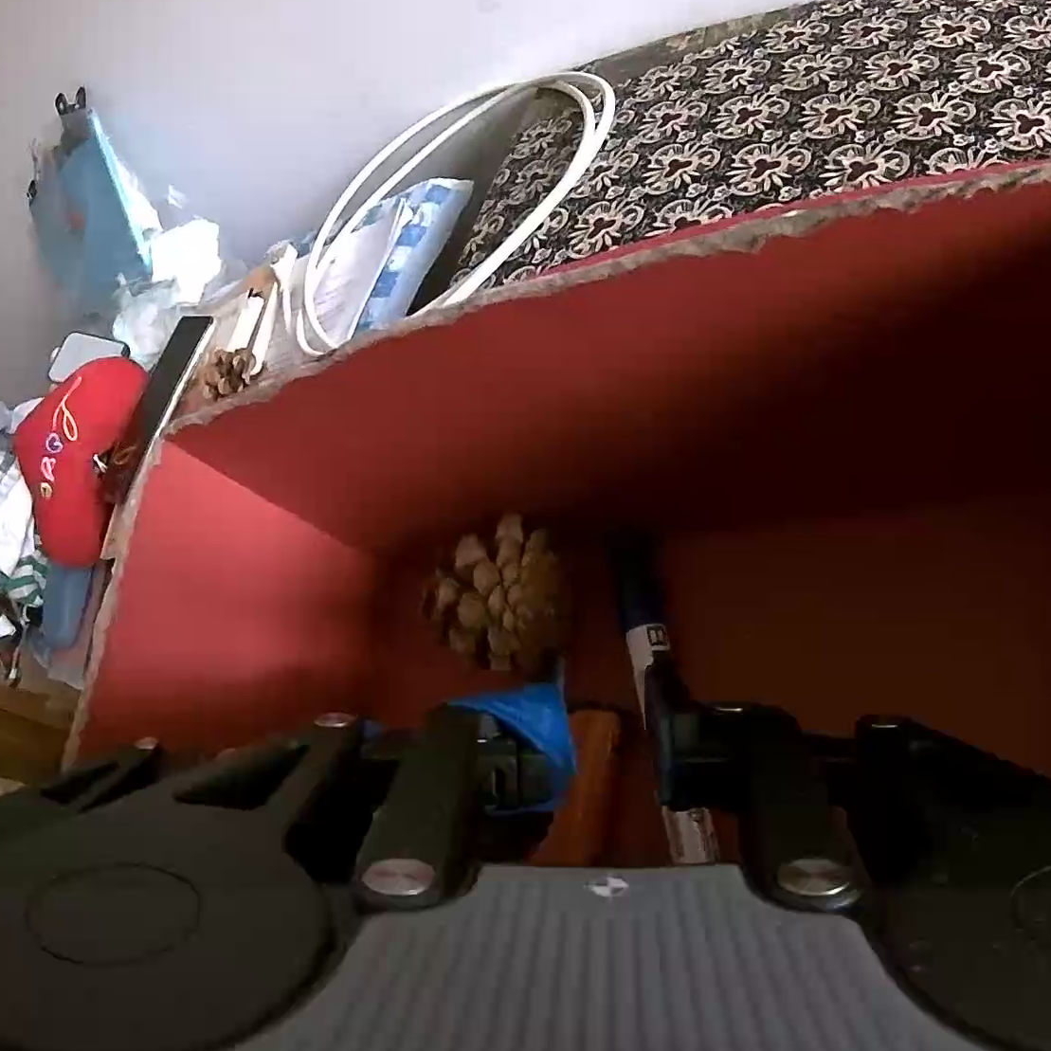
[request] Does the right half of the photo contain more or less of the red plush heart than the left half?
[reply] Less
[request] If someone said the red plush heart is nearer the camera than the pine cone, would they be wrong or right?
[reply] Wrong
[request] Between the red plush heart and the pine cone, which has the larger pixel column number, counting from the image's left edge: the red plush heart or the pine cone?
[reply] The pine cone
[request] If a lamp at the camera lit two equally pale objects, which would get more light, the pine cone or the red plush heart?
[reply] The pine cone
